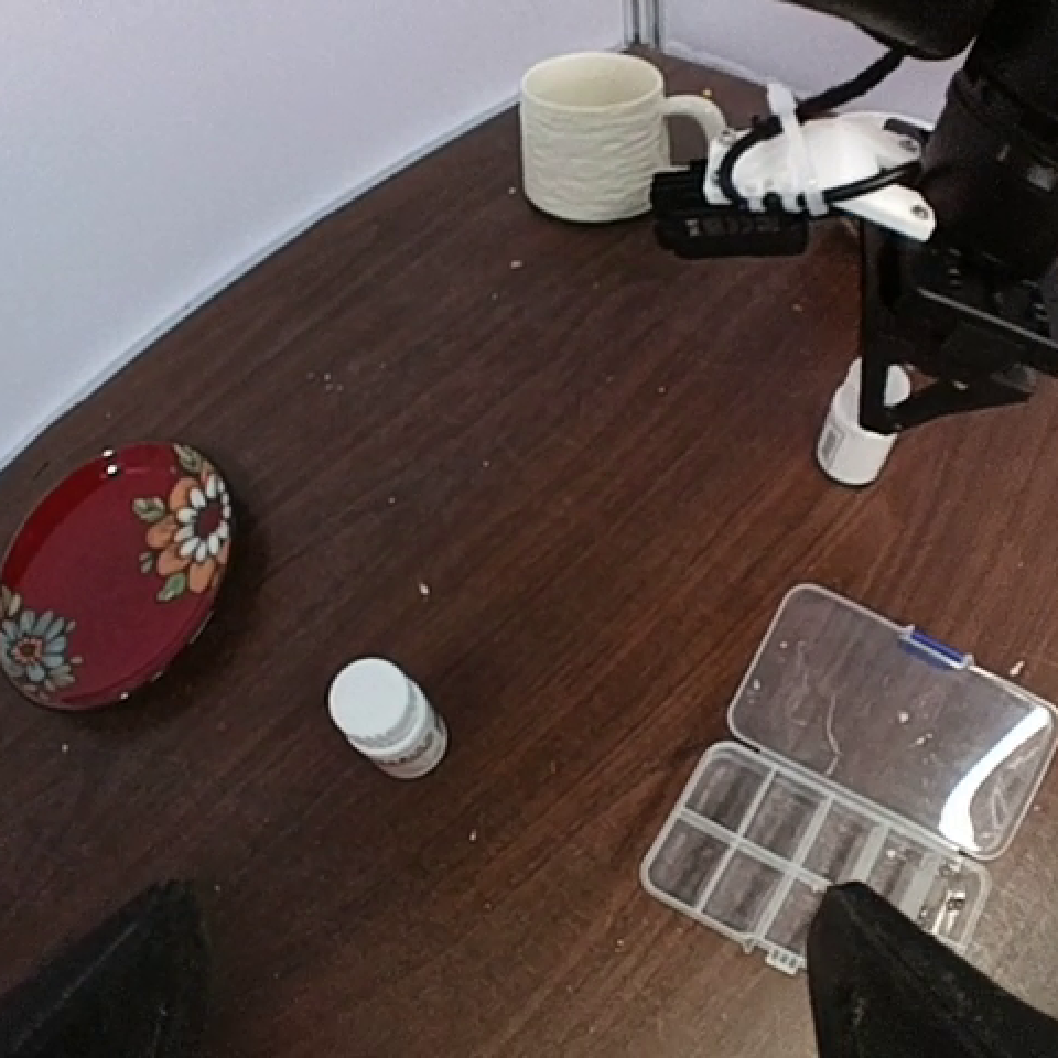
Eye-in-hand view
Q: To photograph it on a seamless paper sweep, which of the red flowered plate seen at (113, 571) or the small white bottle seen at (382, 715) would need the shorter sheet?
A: the small white bottle
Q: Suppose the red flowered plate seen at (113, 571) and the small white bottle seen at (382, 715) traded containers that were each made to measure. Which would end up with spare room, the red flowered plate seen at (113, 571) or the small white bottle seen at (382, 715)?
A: the small white bottle
